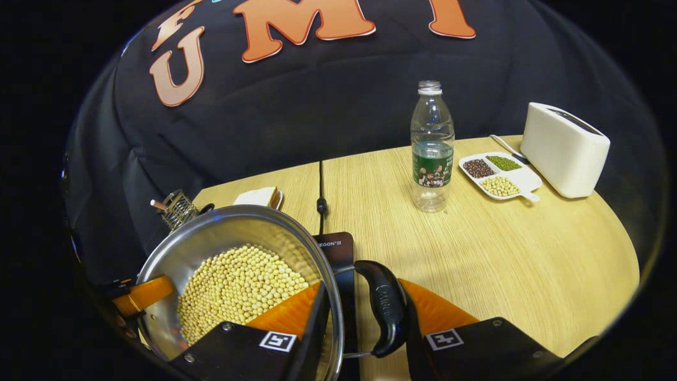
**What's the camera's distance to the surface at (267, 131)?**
51.7 cm

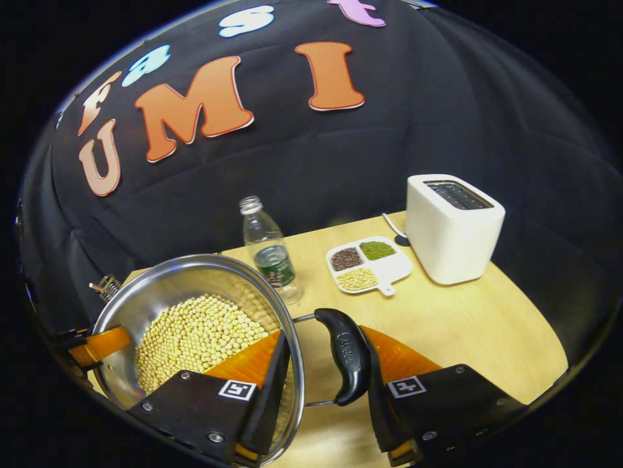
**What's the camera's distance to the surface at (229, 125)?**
43.3 cm

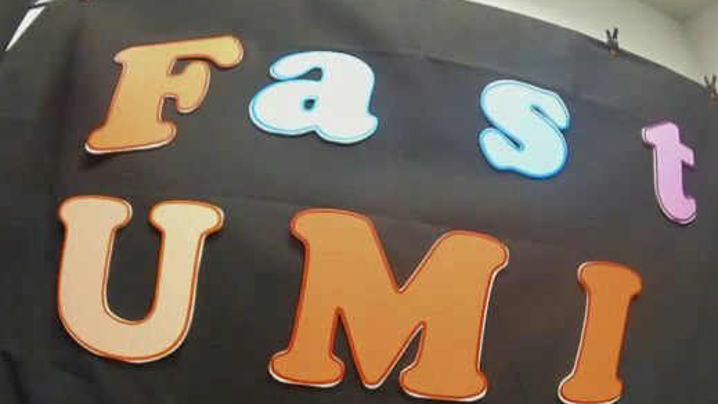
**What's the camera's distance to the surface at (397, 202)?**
74.1 cm

